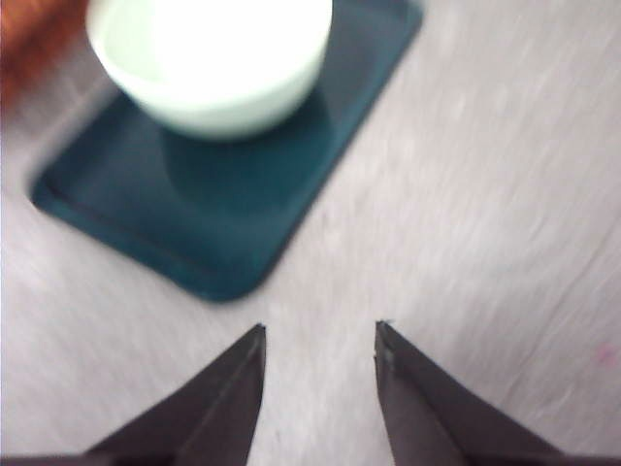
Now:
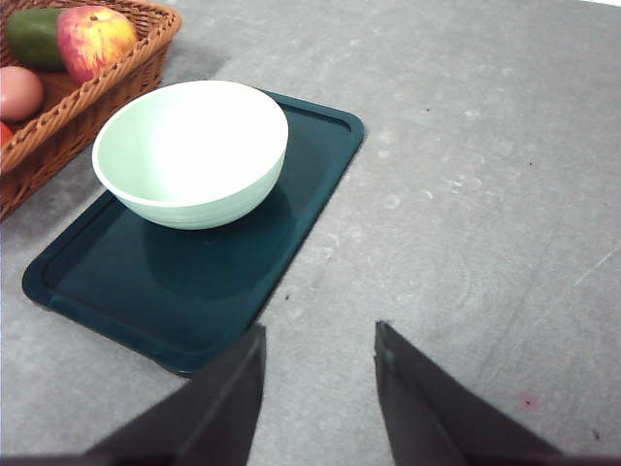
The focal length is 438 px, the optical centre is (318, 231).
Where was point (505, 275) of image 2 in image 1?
[589, 202]
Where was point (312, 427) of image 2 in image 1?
[352, 366]
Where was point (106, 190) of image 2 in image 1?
[114, 80]
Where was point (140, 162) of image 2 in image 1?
[150, 45]
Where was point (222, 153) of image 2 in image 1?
[249, 37]
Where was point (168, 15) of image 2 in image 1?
out of view
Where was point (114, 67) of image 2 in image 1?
out of view
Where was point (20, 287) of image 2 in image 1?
[22, 190]
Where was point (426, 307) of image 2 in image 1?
[490, 236]
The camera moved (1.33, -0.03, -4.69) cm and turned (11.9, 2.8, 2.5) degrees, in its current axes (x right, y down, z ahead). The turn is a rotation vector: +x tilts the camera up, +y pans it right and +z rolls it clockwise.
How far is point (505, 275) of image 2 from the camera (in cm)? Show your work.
In image 1: (589, 202)
Lens distortion: small
Corrected for the turn = (589, 202) rotated by (-11.9, -2.8, -2.5) degrees = (562, 282)
Disparity in x = 562 - 505 = 57 px
Pixels from centre = 562 - 318 = 244 px
Depth = (focal length · move right - pixels from centre · move ahead) / disparity = (438 · 1.33 - 244 · (-4.69)) / 57 = (582.54 - (-1144.36)) / 57 = 1726.9 / 57 = 30.3 cm
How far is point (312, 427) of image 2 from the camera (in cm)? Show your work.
In image 1: (352, 366)
Lens distortion: small
Corrected for the turn = (352, 366) rotated by (-11.9, -2.8, -2.5) degrees = (341, 472)
Disparity in y = 472 - 427 = 45 px
Pixels from centre = 472 - 231 = 241 px
Depth = (focal length · move down - pixels from centre · move ahead) / disparity = (438 · (-0.03) - 241 · (-4.69)) / 45 = (-13.14 - (-1130.29)) / 45 = 1117.15 / 45 = 24.8 cm
